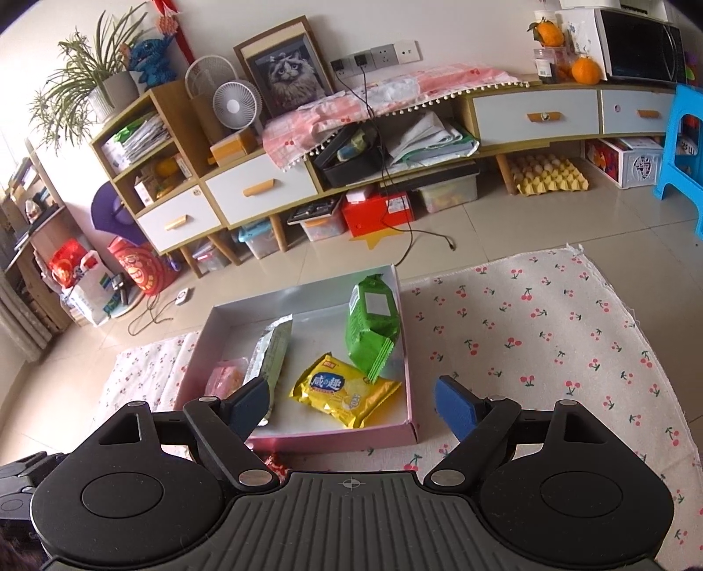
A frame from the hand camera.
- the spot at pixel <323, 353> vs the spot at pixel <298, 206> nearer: the spot at pixel <323, 353>
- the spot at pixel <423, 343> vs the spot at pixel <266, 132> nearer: the spot at pixel <423, 343>
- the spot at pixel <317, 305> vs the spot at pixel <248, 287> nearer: the spot at pixel <317, 305>
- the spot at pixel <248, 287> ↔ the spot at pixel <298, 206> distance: 34.5 cm
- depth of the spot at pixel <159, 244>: 117.5 cm
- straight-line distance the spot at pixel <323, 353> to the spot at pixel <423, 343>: 11.0 cm
